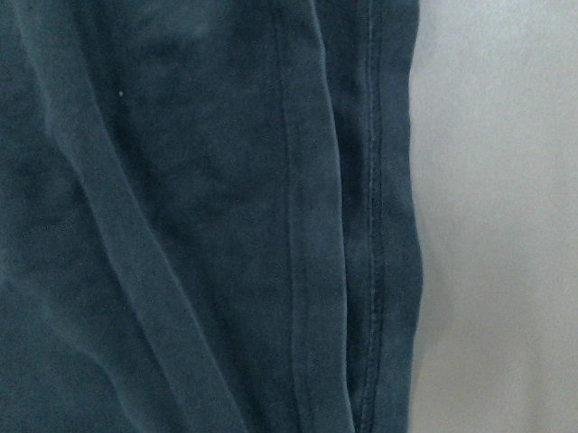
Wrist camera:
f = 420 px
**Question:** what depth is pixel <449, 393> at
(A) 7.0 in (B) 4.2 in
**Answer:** A

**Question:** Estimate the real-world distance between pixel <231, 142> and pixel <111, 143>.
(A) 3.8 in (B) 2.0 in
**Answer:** B

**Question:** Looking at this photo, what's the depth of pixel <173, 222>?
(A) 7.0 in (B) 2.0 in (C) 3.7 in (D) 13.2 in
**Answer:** A

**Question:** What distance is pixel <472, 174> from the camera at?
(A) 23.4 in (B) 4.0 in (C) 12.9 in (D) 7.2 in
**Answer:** D

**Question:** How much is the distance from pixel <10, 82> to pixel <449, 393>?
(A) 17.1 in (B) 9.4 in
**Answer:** B

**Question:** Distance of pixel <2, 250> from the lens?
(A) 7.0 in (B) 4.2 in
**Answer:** A

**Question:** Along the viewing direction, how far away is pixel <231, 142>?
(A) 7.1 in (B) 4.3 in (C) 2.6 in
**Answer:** A

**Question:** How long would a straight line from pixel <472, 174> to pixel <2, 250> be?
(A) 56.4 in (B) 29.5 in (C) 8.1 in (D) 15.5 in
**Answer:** C

